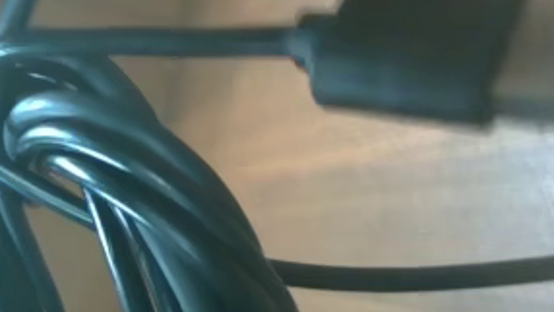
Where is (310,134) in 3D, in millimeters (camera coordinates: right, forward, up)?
(24, 479, 15)

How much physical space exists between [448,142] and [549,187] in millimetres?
71

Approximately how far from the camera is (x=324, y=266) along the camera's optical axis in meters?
0.398

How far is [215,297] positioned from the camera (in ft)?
0.288

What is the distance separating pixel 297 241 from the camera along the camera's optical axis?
1.527 feet

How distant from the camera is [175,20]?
3.132 ft

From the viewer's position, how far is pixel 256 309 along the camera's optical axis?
89mm

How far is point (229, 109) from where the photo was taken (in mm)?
670

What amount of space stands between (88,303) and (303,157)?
55.1cm

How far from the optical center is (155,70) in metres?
0.971

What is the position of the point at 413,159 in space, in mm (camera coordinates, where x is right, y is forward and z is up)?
(74, 354, -3)

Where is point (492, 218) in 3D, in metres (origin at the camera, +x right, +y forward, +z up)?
(0.096, 0.289, -0.028)

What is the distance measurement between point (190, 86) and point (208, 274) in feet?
2.516

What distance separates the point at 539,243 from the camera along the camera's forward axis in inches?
10.34

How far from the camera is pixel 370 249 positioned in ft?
1.227
